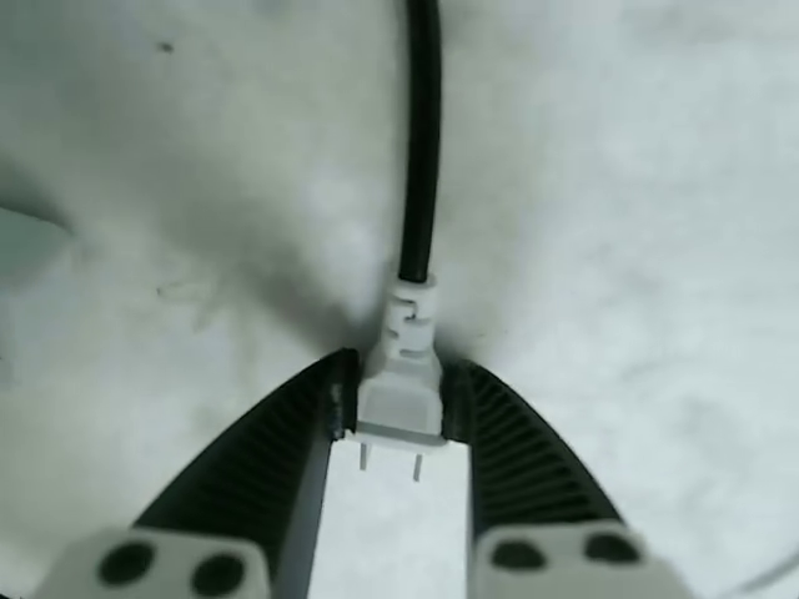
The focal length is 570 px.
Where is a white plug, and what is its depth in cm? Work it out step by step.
Location: (401, 411)
Opposite edges: (362, 381), (440, 377)
Size in the image = √((440 − 362)² + (381 − 377)²) = 78 px
Real size ≈ 1.7 cm
Distance = focal length × real size / size in the image = 570 × 1.7 / 78 = 12.4 cm
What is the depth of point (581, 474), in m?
0.093
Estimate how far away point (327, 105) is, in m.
0.097
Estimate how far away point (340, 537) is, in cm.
18.4
